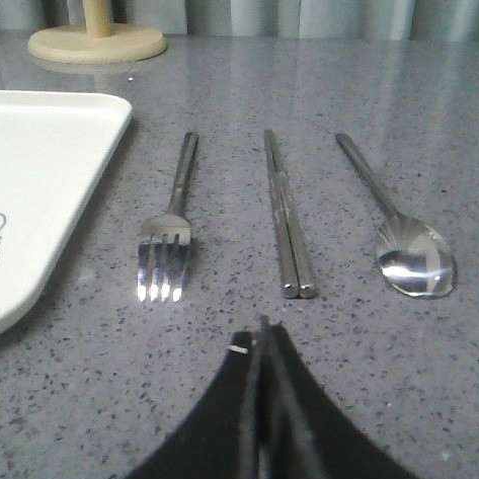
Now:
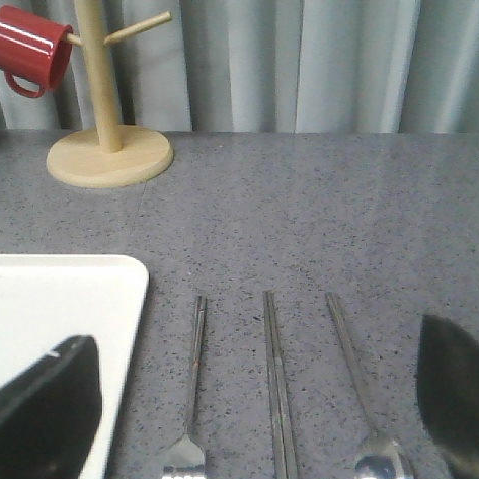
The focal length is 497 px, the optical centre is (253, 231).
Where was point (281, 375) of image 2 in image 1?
[284, 187]
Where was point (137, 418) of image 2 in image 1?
[111, 213]
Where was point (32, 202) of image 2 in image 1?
[9, 70]
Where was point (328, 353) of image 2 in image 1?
[340, 174]
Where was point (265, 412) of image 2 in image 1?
[266, 213]
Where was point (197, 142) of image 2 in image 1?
[193, 40]
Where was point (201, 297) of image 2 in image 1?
[191, 133]
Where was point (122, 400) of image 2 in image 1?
[94, 201]
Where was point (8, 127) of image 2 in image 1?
out of view
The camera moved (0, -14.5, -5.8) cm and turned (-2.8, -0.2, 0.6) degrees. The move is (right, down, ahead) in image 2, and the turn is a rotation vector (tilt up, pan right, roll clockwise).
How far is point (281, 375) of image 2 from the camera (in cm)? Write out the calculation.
Same point in image 1: (284, 187)
Lens distortion: small
Corrected for the turn = (284, 187) rotated by (2.8, 0.2, -0.6) degrees = (285, 162)
Parallax in y = 162 − 375 = -213 px
Pixels from centre = 162 − 231 = -69 px
Depth = (focal length × move down − pixels from centre × move ahead) / parallax = (497 × (-14.5) − (-69) × (-5.8)) / (-213) = (-7206.5 − 400.2) / (-213) = -7606.7 / (-213) = 35.7 cm
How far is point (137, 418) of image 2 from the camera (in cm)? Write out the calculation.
Same point in image 1: (111, 213)
Lens distortion: small
Corrected for the turn = (111, 213) rotated by (2.8, 0.2, -0.6) degrees = (112, 190)
Parallax in y = 190 − 418 = -228 px
Pixels from centre = 190 − 231 = -41 px
Depth = (focal length × move down − pixels from centre × move ahead) / parallax = (497 × (-14.5) − (-41) × (-5.8)) / (-228) = (-7206.5 − 237.8) / (-228) = -7444.3 / (-228) = 32.7 cm
